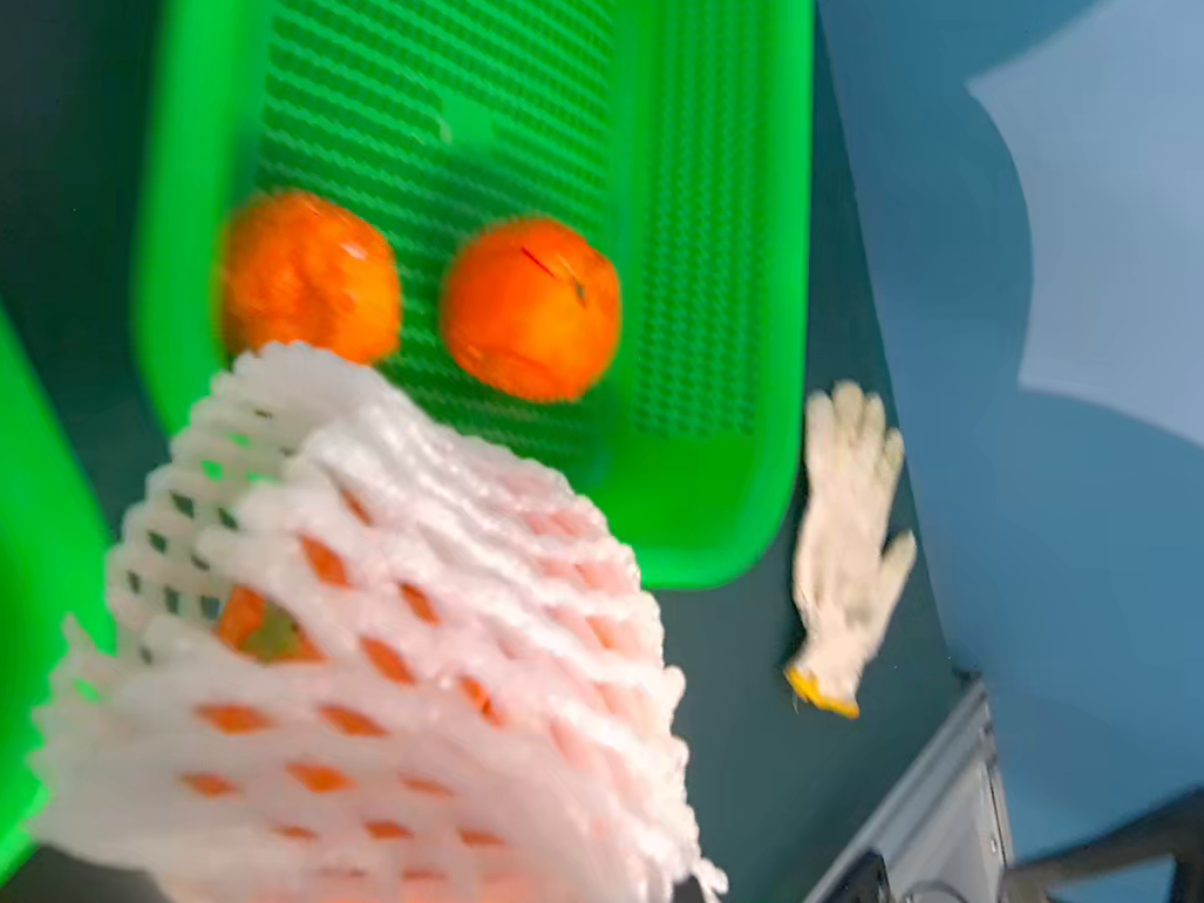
Looking at this photo, what's the depth of the white work glove? Round it.
Answer: 22 in
Do you know how wide the fruit located at (531, 294) is? Round it.
Answer: 3 in
Between the white work glove located at (851, 578) and the fruit located at (531, 294), what's the distance? Round it.
Answer: 13 in
